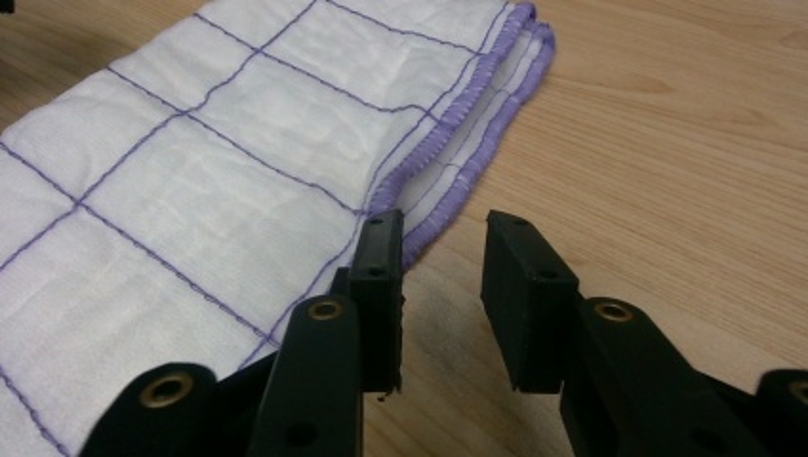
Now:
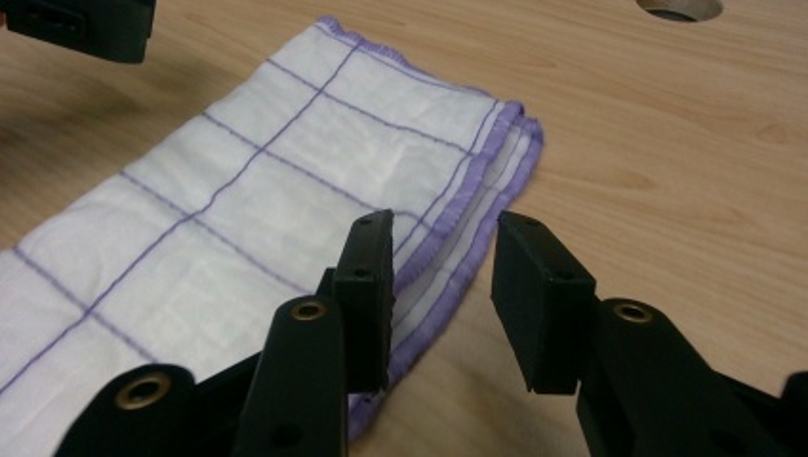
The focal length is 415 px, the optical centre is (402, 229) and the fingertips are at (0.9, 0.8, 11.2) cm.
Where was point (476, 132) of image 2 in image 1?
[486, 33]
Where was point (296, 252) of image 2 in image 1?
[296, 147]
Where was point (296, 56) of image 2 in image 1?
out of view
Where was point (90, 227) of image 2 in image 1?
[76, 120]
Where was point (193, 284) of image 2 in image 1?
[189, 177]
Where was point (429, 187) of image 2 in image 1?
[436, 83]
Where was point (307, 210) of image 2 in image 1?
[307, 107]
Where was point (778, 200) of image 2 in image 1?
[801, 103]
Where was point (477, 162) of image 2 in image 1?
[487, 60]
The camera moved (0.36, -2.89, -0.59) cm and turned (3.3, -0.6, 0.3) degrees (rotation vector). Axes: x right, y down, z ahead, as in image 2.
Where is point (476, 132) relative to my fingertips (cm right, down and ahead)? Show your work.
Same point in image 1: (486, 33)
Lens distortion: small
With the camera's turn undone = (486, 33) rotated by (-3.3, 0.6, -0.3) degrees = (487, 61)
Disparity in y = 61 - 132 = -71 px
Pixels from centre = 61 - 229 = -168 px
Depth = (focal length × move down - pixels from centre × move ahead) / disparity = (415 × (-2.89) - (-168) × (-0.59)) / (-71) = (-1199.35 - 99.12) / (-71) = -1298.47 / (-71) = 18.3 cm
Right of the camera = (x - centre x) × depth / focal length = (476 - 402) × 18.3 / 415 = 3.3 cm
Down from the camera = (y - centre y) × depth / focal length = (132 - 229) × 18.3 / 415 = -4.3 cm
Offset = (right, down, depth) - fingertips = (3.3, -4.3, 18.3) - (0.9, 0.8, 11.2) = (2.4, -5.1, 7.1) cm
Is that point where the fingertips would close? no
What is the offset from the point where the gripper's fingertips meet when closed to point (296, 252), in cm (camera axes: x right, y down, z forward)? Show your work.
Same point in image 1: (296, 147)
Lens distortion: small
With the camera's turn undone = (296, 147) rotated by (-3.3, 0.6, -0.3) degrees = (301, 172)
Disparity in y = 172 - 252 = -80 px
Pixels from centre = 172 - 229 = -57 px
Depth = (focal length × move down - pixels from centre × move ahead) / disparity = (415 × (-2.89) - (-57) × (-0.59)) / (-80) = (-1199.35 - 33.63) / (-80) = -1232.98 / (-80) = 15.4 cm
Right of the camera = (x - centre x) × depth / focal length = (296 - 402) × 15.4 / 415 = -3.9 cm
Down from the camera = (y - centre y) × depth / focal length = (252 - 229) × 15.4 / 415 = 0.9 cm
Offset = (right, down, depth) - fingertips = (-3.9, 0.9, 15.4) - (0.9, 0.8, 11.2) = (-4.8, 0.1, 4.2) cm
Is that point where the fingertips would close? no
